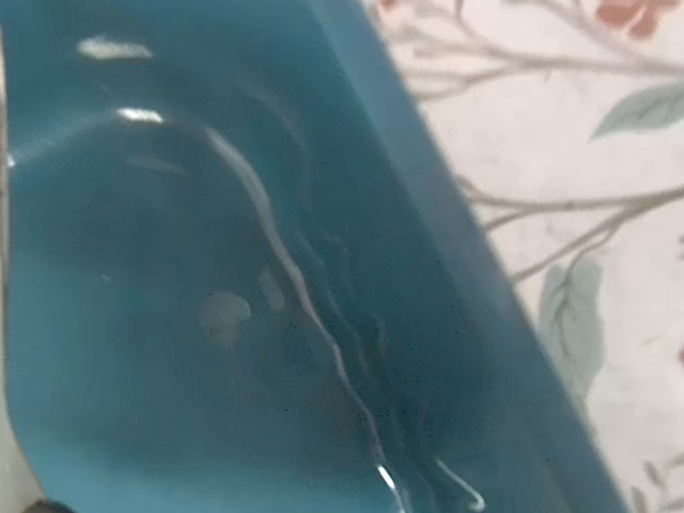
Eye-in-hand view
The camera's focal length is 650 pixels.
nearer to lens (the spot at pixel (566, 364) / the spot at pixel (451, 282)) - the spot at pixel (451, 282)
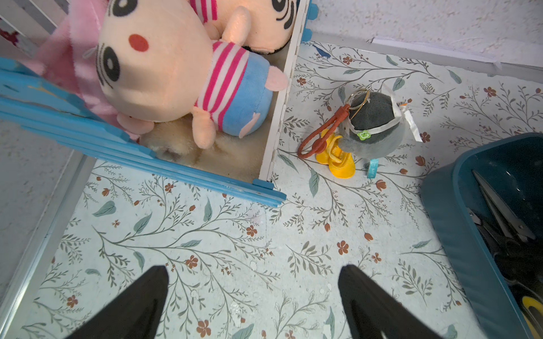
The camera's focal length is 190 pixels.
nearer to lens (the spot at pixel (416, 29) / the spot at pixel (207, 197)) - the spot at pixel (207, 197)
